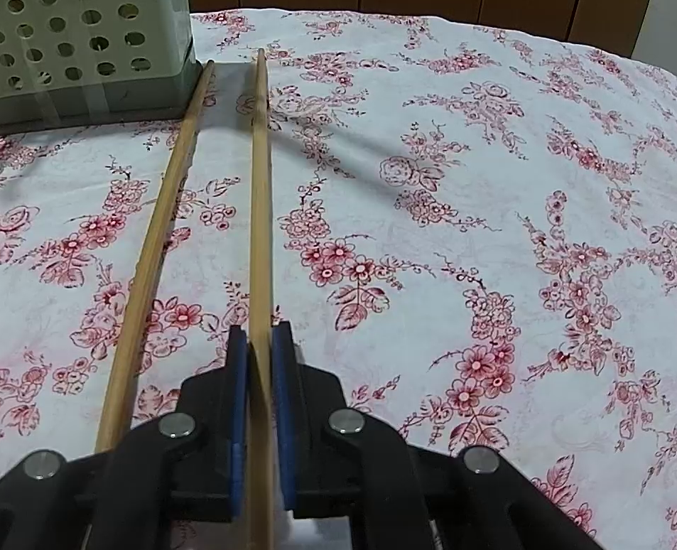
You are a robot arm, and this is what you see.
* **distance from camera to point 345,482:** 7 cm
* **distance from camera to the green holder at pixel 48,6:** 13 cm
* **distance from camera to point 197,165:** 18 cm
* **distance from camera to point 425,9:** 123 cm
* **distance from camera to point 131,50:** 16 cm
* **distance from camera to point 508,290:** 16 cm
